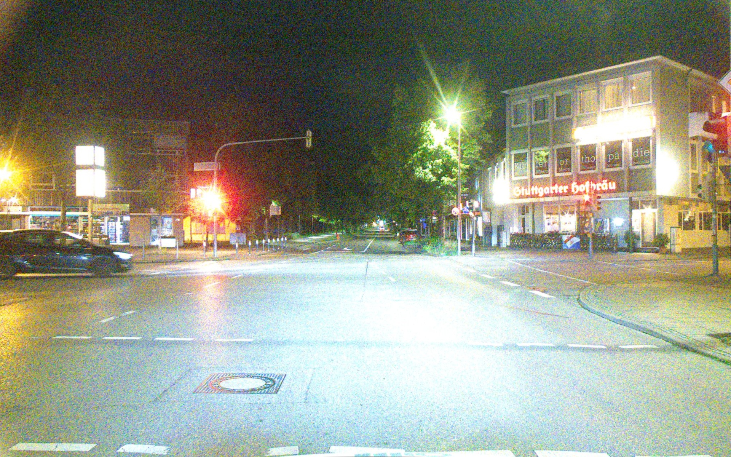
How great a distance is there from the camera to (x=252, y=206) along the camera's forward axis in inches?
2320

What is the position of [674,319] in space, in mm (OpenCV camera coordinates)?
(4973, 1479, 10094)

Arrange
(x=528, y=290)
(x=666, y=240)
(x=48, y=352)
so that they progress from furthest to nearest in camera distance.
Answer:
1. (x=666, y=240)
2. (x=528, y=290)
3. (x=48, y=352)

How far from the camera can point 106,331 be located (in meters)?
8.98

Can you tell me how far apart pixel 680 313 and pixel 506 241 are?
37835 millimetres

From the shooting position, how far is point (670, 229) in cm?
3569

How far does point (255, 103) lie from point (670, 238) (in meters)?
47.5

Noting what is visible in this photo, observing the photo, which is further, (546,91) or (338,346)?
(546,91)

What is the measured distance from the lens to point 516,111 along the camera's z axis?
41084 mm

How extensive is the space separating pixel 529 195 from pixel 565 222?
6600 millimetres

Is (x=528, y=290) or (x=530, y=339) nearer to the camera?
(x=530, y=339)

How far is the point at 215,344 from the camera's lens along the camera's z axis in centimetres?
811

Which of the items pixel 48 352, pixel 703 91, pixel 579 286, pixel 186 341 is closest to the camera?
pixel 48 352

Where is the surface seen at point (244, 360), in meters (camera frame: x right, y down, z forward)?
(-1.43, 1.45, 6.92)

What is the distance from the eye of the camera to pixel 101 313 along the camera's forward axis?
35.4ft

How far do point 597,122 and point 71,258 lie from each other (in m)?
29.1

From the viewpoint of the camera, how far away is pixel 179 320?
33.1ft

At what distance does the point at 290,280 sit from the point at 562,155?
3092cm

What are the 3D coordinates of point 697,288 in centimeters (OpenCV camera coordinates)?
(785, 147, 1482)

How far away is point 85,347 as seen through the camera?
7.81 m

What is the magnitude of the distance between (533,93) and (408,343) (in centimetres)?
3389

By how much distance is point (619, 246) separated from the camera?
3738cm
